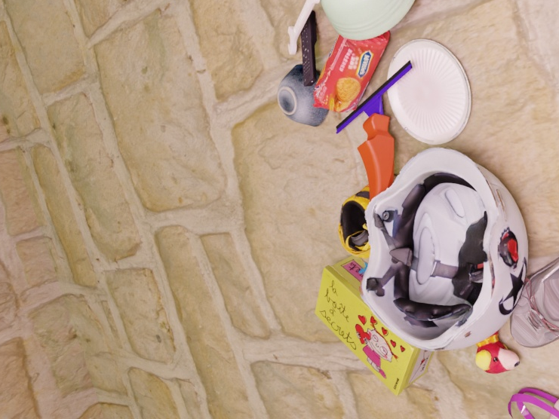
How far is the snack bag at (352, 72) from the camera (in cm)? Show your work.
Edges: (378, 36), (341, 113)
Physical span across the line of sight ≈ 13.2 cm
Span in the image = √((378 - 341)² + (113 - 36)²) = 85 px
Focal length ≈ 690 px
Depth = focal length × physical span / span in the image = 690 × 13.2 / 85 = 107.2 cm
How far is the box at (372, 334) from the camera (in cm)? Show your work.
Edges: (325, 266), (412, 383)
Physical span across the line of sight ≈ 24.9 cm
Span in the image = √((412 - 325)² + (383 - 266)²) = 146 px
Depth = focal length × physical span / span in the image = 690 × 24.9 / 146 = 117.7 cm
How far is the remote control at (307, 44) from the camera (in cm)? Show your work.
Edges: (310, 12), (310, 86)
Physical span across the line of sight ≈ 12.0 cm
Span in the image = 86 - 12 = 74 px
Depth = focal length × physical span / span in the image = 690 × 12.0 / 74 = 111.9 cm
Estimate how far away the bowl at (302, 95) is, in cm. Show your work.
Edges: (288, 72), (318, 125)
Physical span across the line of sight ≈ 10.6 cm
Span in the image = √((318 - 288)² + (125 - 72)²) = 61 px
Depth = focal length × physical span / span in the image = 690 × 10.6 / 61 = 119.9 cm
